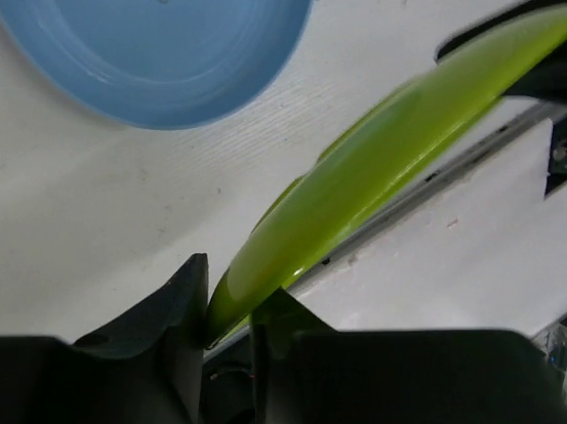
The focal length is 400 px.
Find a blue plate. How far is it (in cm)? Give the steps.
Pixel: (160, 48)
Endpoints: (23, 49), (292, 49)
Size in the image = 292 − 23 = 269 px
True size ≈ 16.9 cm
Distance = focal length × true size / size in the image = 400 × 16.9 / 269 = 25.1 cm
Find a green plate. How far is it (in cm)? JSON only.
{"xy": [363, 169], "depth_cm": 9.2}
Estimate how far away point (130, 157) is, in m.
0.288
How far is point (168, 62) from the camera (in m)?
0.267
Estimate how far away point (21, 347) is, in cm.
3.3
